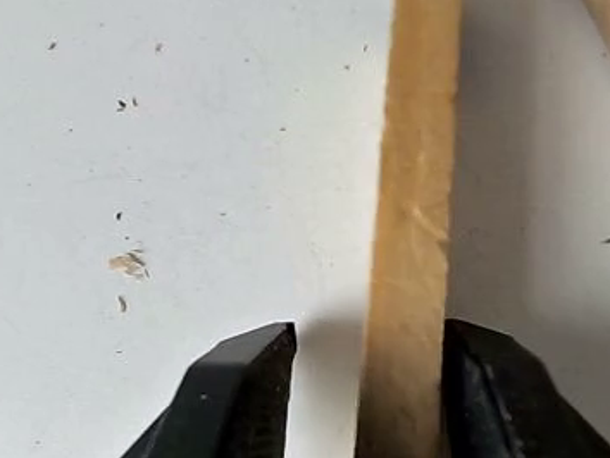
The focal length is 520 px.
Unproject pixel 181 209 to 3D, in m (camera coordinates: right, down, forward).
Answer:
(-0.027, -0.004, 0.119)

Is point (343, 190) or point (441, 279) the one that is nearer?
point (441, 279)

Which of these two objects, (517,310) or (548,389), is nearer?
(548,389)

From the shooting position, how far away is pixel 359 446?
0.075 m

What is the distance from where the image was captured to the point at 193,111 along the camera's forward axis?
0.126 m

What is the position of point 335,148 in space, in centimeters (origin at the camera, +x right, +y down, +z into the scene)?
(0.7, -1.8, 12.0)

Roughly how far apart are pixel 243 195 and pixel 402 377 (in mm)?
58

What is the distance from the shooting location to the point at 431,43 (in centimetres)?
9.7

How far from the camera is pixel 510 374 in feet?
0.224

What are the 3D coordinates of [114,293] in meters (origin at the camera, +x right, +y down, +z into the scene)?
(-0.040, 0.014, 0.114)

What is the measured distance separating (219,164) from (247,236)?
0.71 inches

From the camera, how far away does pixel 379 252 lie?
8.5 cm

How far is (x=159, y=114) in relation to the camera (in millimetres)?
127

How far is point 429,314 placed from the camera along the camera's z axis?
0.080m

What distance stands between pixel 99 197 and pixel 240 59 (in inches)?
1.77

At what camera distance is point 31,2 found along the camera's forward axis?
0.460ft

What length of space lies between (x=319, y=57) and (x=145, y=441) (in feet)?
0.308

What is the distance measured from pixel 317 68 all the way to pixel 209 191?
3.8cm

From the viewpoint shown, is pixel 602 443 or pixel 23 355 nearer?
pixel 602 443

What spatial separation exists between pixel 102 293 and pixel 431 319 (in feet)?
0.236

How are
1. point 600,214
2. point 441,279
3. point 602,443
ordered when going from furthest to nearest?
point 600,214
point 441,279
point 602,443

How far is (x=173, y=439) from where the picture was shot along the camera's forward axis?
6.3cm

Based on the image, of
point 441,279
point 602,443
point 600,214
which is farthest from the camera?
point 600,214
